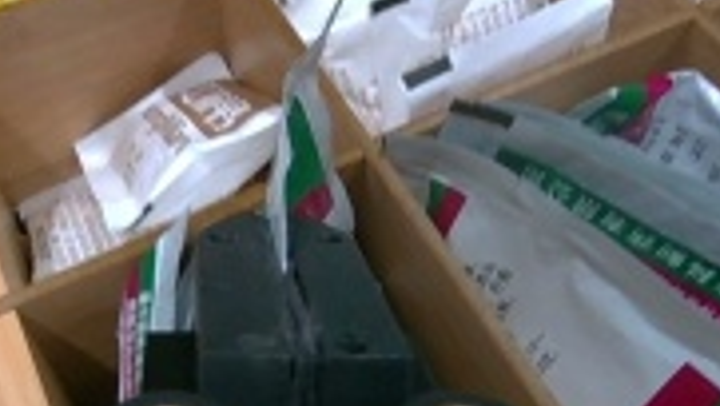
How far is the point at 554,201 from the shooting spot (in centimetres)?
15.0

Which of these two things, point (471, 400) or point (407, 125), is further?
point (407, 125)

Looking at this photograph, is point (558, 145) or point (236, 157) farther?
point (236, 157)

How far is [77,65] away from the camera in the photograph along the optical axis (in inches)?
7.78

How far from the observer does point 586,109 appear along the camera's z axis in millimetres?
164

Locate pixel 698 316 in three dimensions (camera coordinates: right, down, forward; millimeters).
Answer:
(50, 17, 142)

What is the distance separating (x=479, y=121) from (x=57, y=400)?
86 millimetres

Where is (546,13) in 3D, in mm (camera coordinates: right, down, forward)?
(35, -36, 176)

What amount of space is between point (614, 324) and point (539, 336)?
1.5cm

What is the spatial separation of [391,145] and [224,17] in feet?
0.232

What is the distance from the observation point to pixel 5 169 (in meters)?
0.209

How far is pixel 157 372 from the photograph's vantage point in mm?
89

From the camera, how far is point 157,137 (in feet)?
0.615

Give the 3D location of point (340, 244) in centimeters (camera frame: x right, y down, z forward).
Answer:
(-0.3, 0.5, 10.9)

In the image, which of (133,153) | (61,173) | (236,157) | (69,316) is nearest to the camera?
(69,316)

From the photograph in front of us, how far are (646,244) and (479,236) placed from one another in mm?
27

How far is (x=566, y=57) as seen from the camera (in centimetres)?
17.1

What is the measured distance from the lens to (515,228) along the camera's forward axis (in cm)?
15.8

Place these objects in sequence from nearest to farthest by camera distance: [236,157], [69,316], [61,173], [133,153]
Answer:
[69,316] < [236,157] < [133,153] < [61,173]

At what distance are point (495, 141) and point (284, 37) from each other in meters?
0.047

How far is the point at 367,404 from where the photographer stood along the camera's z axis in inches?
3.14

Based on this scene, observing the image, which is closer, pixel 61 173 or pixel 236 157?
pixel 236 157

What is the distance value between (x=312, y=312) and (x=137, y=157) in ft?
0.370
